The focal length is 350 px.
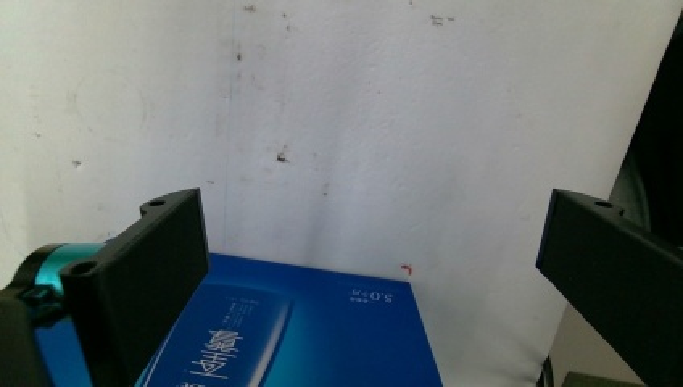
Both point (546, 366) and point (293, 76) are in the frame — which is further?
point (546, 366)

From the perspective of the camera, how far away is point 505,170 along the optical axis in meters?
0.26

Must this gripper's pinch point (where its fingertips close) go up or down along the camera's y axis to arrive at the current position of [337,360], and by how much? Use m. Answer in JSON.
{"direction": "down", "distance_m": 0.091}

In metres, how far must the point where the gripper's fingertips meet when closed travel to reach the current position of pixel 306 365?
0.12

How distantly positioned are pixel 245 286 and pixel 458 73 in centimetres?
21.0

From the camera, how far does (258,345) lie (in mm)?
194

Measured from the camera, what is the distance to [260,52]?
238mm

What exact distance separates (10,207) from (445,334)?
367 mm

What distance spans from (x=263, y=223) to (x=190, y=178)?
2.52 inches

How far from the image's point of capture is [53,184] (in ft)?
0.87

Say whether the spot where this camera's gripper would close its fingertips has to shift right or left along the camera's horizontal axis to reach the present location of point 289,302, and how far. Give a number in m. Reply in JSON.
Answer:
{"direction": "left", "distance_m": 0.045}

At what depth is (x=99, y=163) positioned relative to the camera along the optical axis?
260mm

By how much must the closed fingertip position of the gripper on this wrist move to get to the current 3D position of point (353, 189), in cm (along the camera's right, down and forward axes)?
(-0.1, -0.5, 15.6)

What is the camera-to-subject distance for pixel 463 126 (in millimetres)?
255

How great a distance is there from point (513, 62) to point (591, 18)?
5.6 centimetres

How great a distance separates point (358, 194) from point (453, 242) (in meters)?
0.09

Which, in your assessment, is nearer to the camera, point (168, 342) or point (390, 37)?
point (168, 342)

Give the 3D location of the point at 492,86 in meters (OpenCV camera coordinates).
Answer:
(0.106, -0.076, 0.246)

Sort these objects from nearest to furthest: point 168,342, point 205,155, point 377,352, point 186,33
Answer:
point 168,342
point 377,352
point 186,33
point 205,155

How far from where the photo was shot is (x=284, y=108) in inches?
9.81

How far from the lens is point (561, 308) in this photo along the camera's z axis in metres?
0.30

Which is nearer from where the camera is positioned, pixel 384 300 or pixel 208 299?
pixel 208 299

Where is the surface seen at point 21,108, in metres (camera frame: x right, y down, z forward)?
(-0.228, -0.061, 0.248)

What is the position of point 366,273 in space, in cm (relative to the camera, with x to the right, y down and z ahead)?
(2.0, 6.5, 28.7)

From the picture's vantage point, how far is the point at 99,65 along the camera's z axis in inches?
9.44

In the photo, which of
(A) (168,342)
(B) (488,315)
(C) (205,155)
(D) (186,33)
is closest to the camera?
(A) (168,342)

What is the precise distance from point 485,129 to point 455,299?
143 mm
